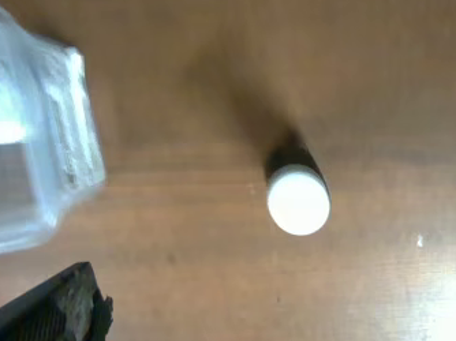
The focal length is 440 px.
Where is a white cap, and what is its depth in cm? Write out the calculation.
Pixel: (298, 197)
Endpoints: (298, 165), (298, 235)
Apparent size = 235 − 165 = 70 px
True size ≈ 3.7 cm
Distance from the camera = focal length × true size ÷ apparent size = 440 × 3.7 ÷ 70 = 23.3 cm
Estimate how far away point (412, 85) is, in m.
0.325
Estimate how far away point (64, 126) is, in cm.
30.2
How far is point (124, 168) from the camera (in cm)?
33.3
